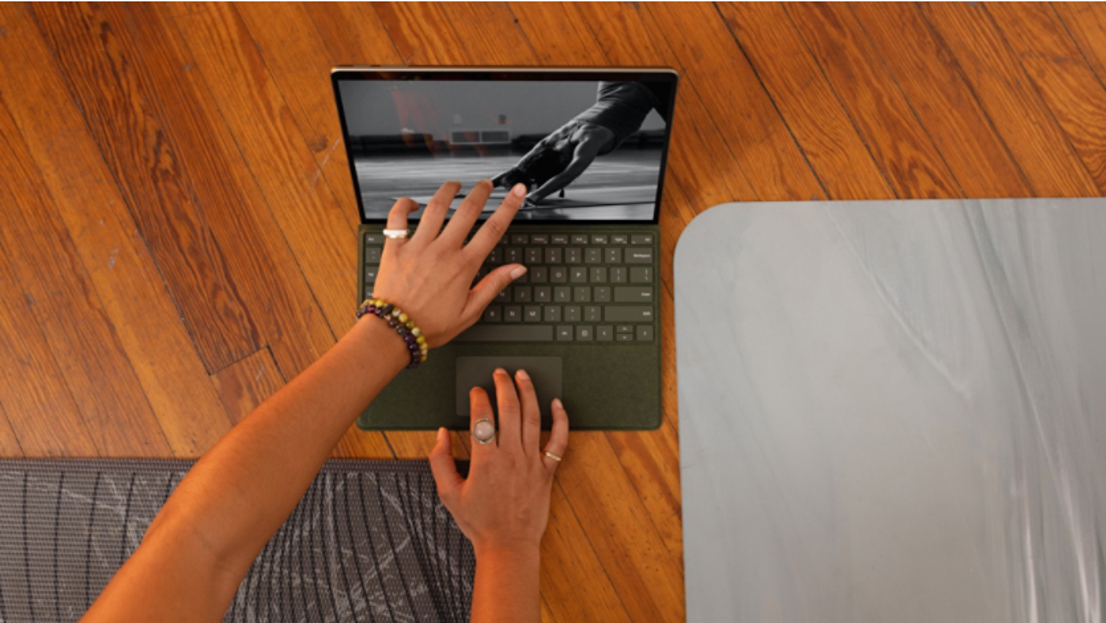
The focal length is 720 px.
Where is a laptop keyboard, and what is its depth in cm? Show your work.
Position in the image: (564, 288)
Edge pixels: (365, 283), (657, 290)
Size in pixels = sqrt((657 - 365)^2 + (290 - 283)^2) = 292 px
Real size ≈ 28.5 cm
Depth = focal length * real size / size in pixels = 720 * 28.5 / 292 = 70.3 cm
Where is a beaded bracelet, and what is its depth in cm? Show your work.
Position in the image: (398, 325)
Edge pixels: (366, 298), (425, 353)
Size in pixels = sqrt((425 - 366)^2 + (353 - 298)^2) = 81 px
Real size ≈ 6.8 cm
Depth = focal length * real size / size in pixels = 720 * 6.8 / 81 = 60.4 cm
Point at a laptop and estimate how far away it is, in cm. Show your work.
Position in the image: (552, 232)
Edge pixels: (467, 68), (597, 428)
Size in pixels = sqrt((597 - 467)^2 + (428 - 68)^2) = 383 px
Real size ≈ 36.5 cm
Depth = focal length * real size / size in pixels = 720 * 36.5 / 383 = 68.6 cm
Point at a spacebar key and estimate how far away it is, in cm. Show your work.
Position in the image: (507, 333)
Edge pixels: (454, 338), (552, 333)
Size in pixels = sqrt((552 - 454)^2 + (338 - 333)^2) = 98 px
Real size ≈ 9.5 cm
Depth = focal length * real size / size in pixels = 720 * 9.5 / 98 = 69.8 cm
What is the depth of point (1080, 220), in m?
0.70
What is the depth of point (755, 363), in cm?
69.0
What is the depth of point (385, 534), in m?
0.69
